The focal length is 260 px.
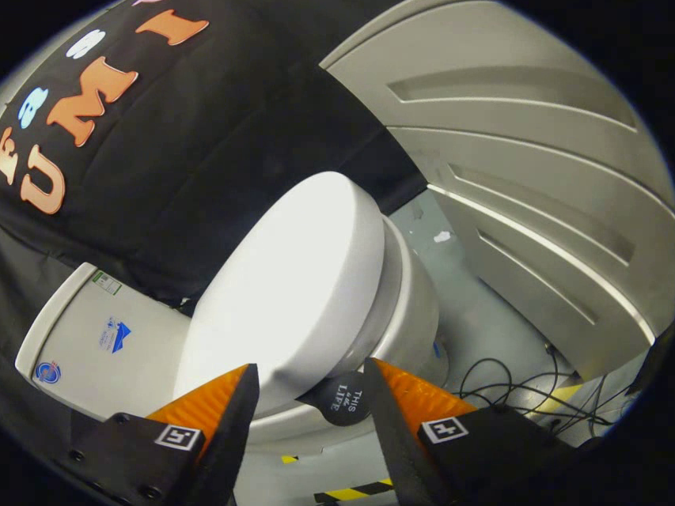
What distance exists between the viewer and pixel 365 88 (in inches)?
10.32

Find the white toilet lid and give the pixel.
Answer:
[289, 287]

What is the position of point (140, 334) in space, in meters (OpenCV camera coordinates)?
(-0.415, 0.199, 0.395)

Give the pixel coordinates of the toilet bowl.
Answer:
(416, 311)

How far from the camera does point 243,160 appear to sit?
3.012ft

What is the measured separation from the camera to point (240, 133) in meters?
0.828

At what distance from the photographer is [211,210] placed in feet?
3.372

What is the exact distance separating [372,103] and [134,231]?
4.024 feet

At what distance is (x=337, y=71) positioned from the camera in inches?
9.98

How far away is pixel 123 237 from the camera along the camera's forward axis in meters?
0.939

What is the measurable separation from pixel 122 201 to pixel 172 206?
27.0 cm

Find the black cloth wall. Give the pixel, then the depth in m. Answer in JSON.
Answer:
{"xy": [221, 153], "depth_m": 0.864}

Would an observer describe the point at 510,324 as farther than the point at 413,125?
Yes

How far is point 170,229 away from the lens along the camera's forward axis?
101.8 centimetres

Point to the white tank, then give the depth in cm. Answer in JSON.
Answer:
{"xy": [98, 337], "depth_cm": 29.7}

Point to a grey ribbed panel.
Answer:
[529, 168]

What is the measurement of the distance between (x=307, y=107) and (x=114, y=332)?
1.033 m

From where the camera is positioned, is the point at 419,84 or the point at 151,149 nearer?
the point at 419,84

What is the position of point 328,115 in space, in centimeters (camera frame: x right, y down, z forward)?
(-1.7, -63.0, 87.9)

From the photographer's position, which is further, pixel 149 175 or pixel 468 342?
pixel 149 175

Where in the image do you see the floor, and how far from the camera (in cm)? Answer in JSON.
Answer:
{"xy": [483, 311], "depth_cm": 46.8}

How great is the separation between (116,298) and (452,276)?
0.803 meters

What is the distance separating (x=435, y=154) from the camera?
1.001ft
